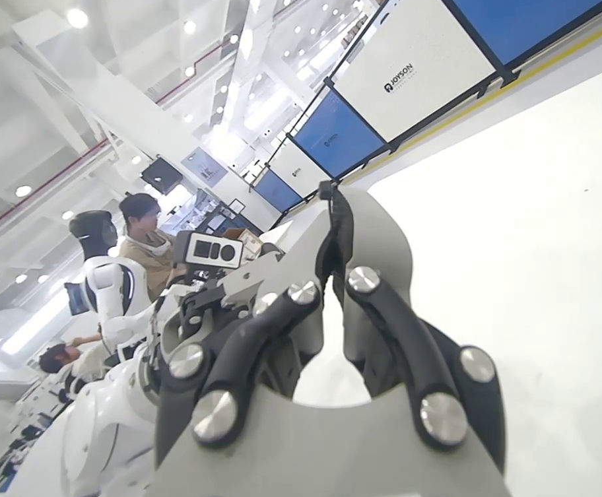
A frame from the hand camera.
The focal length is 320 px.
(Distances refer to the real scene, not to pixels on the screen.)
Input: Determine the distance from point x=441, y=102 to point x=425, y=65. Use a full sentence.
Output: The distance separating point x=441, y=102 and point x=425, y=65 is roughly 363 millimetres.
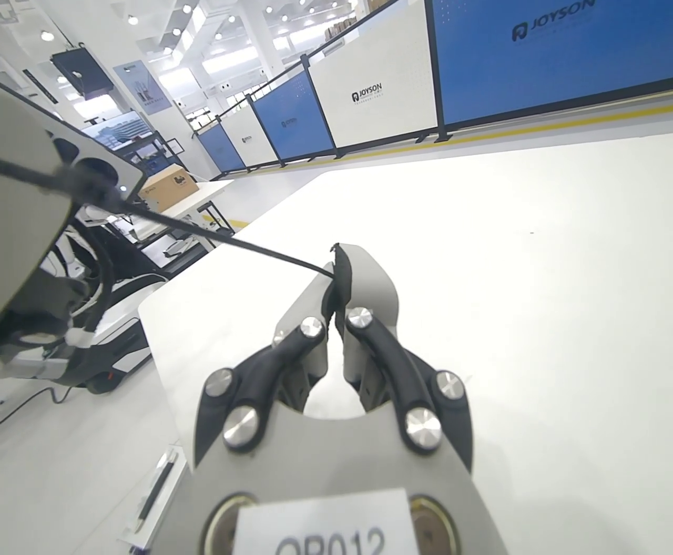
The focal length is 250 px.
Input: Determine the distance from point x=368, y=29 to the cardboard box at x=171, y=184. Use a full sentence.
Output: The distance separating point x=368, y=29 and the cardboard box at x=171, y=184 is roughly 2094 millimetres.
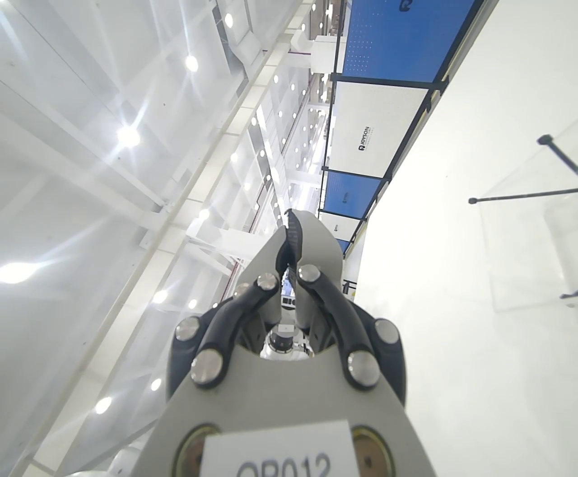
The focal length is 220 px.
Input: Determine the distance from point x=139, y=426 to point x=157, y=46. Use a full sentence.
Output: The distance separating point x=139, y=426 and point x=157, y=46 is roughly 11118 millimetres.
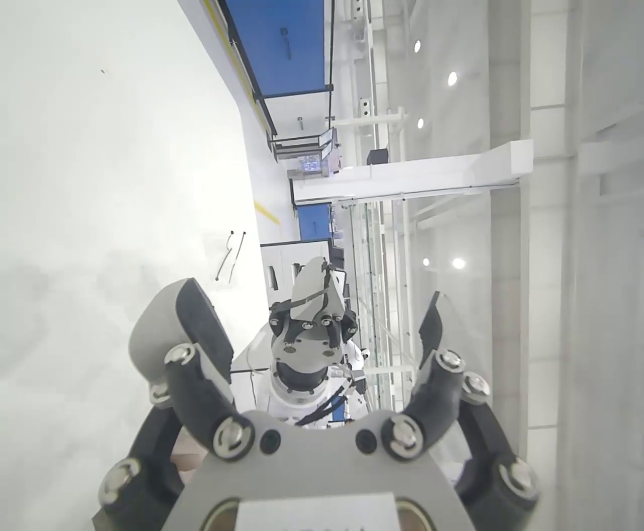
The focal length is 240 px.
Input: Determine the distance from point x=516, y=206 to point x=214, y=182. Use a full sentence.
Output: The distance separating point x=516, y=206 and point x=214, y=182 is roughly 3140 millimetres.
